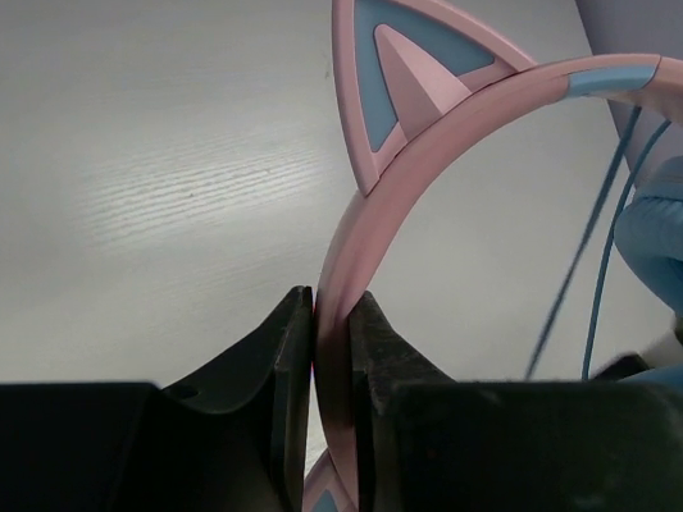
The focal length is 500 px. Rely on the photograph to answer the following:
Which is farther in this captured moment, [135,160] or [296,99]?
[296,99]

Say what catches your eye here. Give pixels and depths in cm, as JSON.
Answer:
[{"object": "stiff headband", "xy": [450, 108], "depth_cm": 11.7}]

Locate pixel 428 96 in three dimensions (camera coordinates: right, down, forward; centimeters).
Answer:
(2.0, -3.7, 11.6)

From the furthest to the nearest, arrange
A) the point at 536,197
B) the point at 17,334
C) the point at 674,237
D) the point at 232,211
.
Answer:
the point at 536,197 → the point at 232,211 → the point at 17,334 → the point at 674,237

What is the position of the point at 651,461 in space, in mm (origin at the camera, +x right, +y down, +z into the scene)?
(19, 13, 31)

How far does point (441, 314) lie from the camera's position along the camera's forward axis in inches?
20.67

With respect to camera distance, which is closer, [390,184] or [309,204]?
[390,184]

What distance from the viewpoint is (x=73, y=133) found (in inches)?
15.15

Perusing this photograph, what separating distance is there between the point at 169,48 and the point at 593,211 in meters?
0.543

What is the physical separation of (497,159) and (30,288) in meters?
0.493

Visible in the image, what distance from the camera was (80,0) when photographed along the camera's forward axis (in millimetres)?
400

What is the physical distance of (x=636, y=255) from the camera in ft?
0.514

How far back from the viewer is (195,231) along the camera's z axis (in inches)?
16.47

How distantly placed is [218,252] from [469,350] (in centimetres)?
28.4

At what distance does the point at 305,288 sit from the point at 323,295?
0.022 m

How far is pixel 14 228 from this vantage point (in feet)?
1.178

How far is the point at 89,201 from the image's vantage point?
15.11 inches

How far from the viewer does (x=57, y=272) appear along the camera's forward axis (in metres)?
0.368
